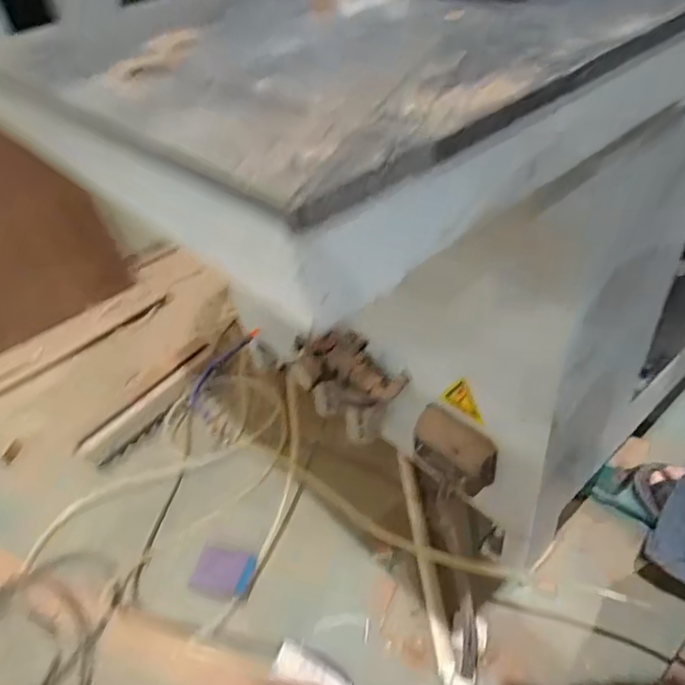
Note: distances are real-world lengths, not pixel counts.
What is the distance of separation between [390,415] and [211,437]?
0.43m

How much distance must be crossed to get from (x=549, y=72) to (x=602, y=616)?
79.5 centimetres

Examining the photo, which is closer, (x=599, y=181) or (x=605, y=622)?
(x=599, y=181)

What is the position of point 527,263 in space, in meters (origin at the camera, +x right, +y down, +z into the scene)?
(0.156, -0.067, 0.459)

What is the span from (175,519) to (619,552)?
73.6 cm

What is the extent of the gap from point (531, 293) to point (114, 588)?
0.80 meters

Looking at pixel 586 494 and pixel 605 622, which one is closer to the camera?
pixel 605 622

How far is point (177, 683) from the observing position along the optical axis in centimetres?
72.5

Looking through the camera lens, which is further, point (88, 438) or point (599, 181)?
point (88, 438)

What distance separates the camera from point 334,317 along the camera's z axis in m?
0.22

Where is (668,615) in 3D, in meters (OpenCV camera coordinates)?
(0.460, 0.385, 0.767)

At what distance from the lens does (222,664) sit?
732 millimetres

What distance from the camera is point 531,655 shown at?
29.74 inches

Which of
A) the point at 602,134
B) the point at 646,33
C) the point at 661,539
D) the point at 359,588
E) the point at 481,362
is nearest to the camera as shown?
the point at 646,33

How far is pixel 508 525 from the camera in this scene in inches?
29.72

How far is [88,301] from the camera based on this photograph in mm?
1433

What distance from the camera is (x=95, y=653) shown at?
760mm

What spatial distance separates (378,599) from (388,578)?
0.03 meters

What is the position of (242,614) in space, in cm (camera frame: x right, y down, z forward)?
(-15.1, 41.0, 82.2)

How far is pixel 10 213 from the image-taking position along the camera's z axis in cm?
124.1

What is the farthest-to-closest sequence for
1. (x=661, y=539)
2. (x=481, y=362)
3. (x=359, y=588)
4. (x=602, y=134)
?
(x=359, y=588) → (x=661, y=539) → (x=481, y=362) → (x=602, y=134)

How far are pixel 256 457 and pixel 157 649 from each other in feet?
1.25

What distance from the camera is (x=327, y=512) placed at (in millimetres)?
891
